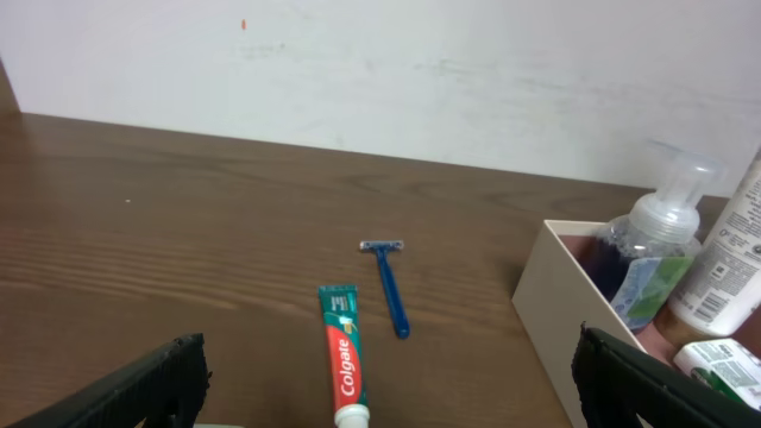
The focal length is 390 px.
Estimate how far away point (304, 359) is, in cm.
28.4
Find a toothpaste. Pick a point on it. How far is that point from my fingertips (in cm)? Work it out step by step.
Where the fingertips would meet: pixel (379, 351), depth ≈ 9.5 cm
Toothpaste: pixel (337, 295), depth ≈ 33.2 cm
Forward = object depth − fingertip depth = 33.2 − 9.5 = 23.7 cm
Right of the fingertips ≈ -3.9 cm
Down from the fingertips ≈ 3.5 cm
Distance = √(forward² + right² + down²) = √(23.7² + (-3.9)² + 3.5²) = 24.3 cm
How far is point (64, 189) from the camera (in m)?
0.434
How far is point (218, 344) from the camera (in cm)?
28.6
